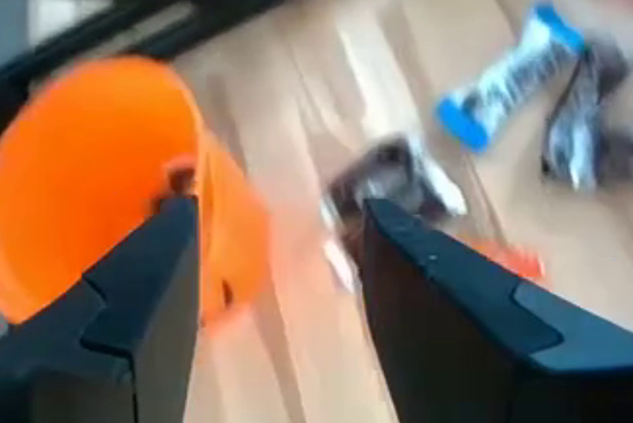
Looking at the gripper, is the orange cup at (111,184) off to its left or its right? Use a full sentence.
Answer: With the gripper as reference, the orange cup at (111,184) sits to the left.
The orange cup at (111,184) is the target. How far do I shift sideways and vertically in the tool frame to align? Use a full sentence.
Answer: Aligning the claw with the orange cup at (111,184) in the gripper's frame takes 90 millimetres to the left and 124 millimetres down.
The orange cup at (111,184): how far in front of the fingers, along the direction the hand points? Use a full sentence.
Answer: The approach depth from the fingertips to the orange cup at (111,184) is about 274 millimetres.
